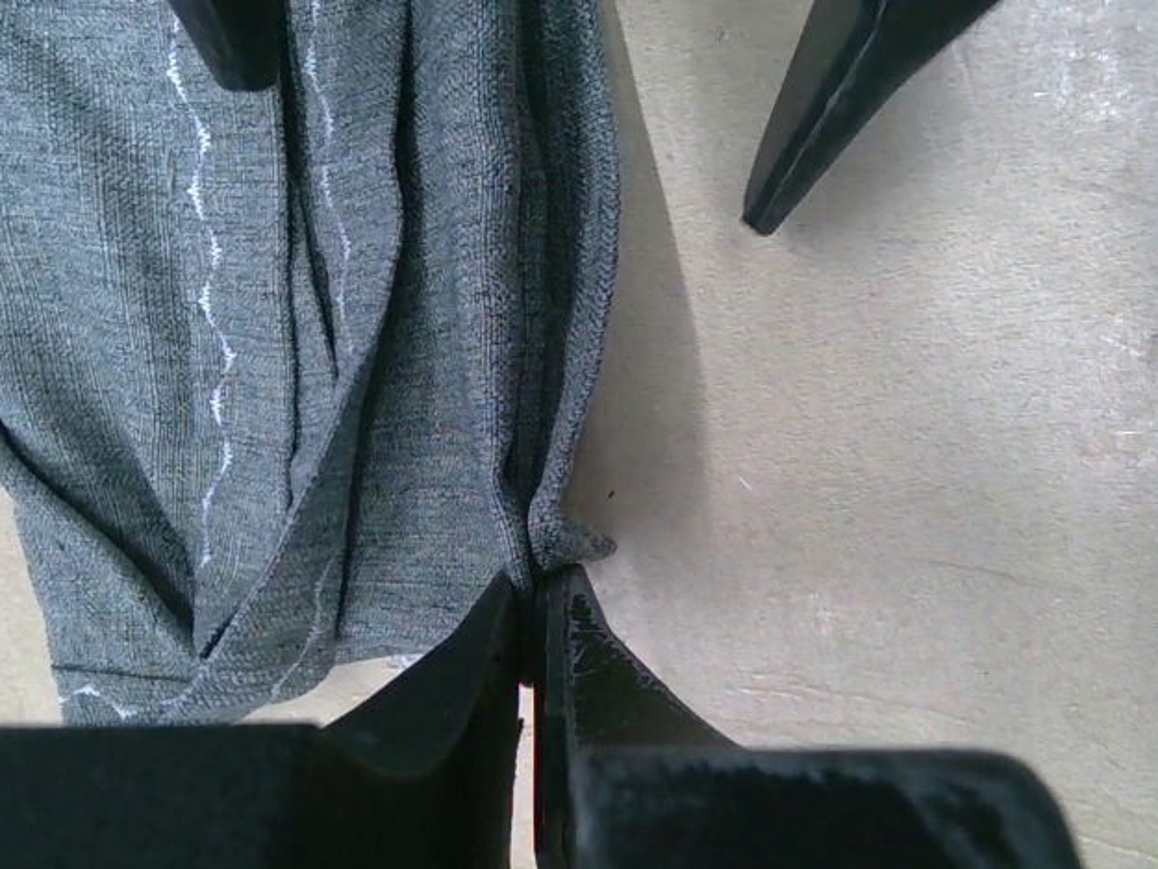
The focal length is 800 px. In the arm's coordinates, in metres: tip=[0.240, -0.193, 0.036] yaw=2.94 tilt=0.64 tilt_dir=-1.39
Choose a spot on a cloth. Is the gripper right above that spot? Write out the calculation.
Cloth: at (276, 278)
Going straight down, the gripper lands at: (571, 554)
Error right in the image ≈ -0.063 m
Error up in the image ≈ 0.055 m
Image right, in the arm's axes = (cos(yaw), sin(yaw)) = (cos(2.94), sin(2.94)) = (-0.980, 0.200)
Image up, in the arm's axes = (-sin(yaw), cos(yaw)) = (-0.200, -0.980)
Move = error right × image right + error up × image up = -0.063 × (-0.980, 0.200) + 0.055 × (-0.200, -0.980) = (0.051, -0.067) m
Target = tip + move = (0.240, -0.193) + (0.051, -0.067) = (0.291, -0.260) m
Distance to move = √(0.051² + (-0.067)²) = 0.084 m
Lined up (within 0.02 m)? 0.084 ≥ 0.02, so no
